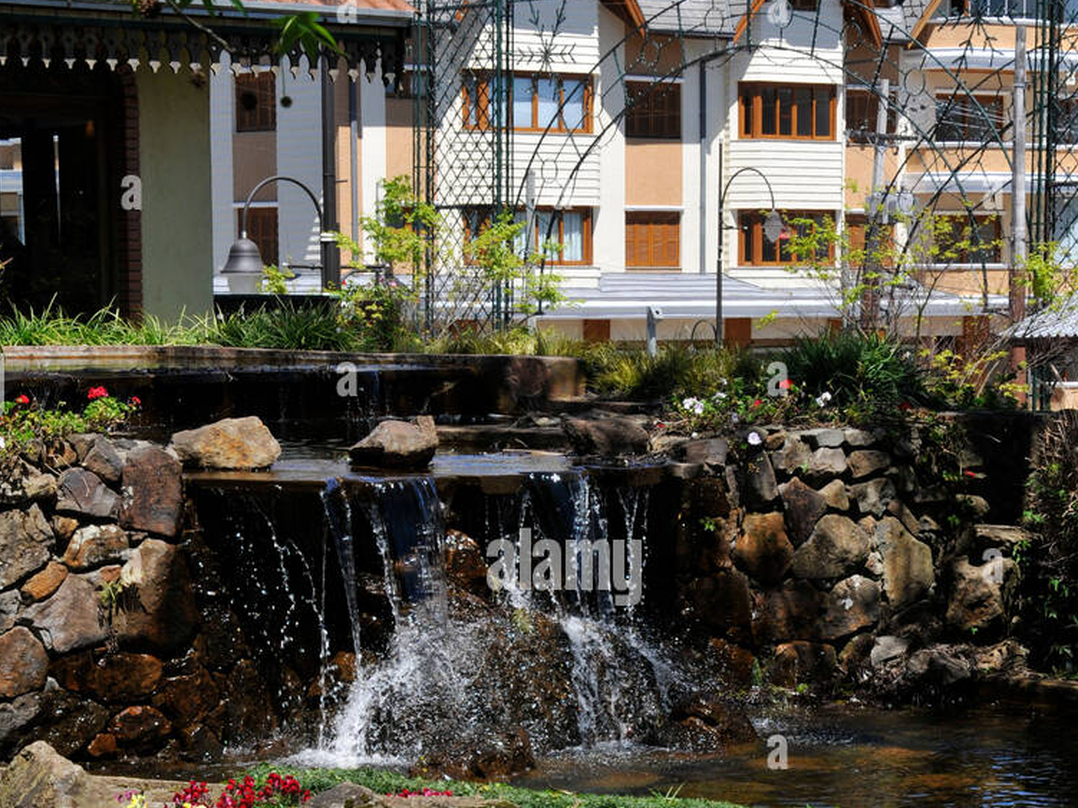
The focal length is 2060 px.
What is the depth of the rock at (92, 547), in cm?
1193.0
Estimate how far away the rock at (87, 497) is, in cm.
1190.6
